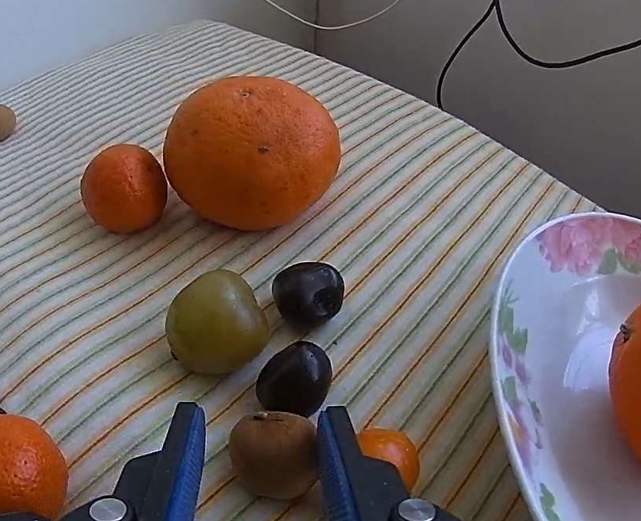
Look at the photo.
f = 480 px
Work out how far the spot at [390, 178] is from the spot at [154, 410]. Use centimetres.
about 15.3 centimetres

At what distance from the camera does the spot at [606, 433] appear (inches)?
about 5.5 inches

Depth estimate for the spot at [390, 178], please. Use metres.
about 0.232 metres

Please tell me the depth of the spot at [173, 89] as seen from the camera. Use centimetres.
about 28.9 centimetres

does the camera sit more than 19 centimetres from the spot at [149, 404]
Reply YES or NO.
NO

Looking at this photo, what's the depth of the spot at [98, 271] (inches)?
about 7.1 inches

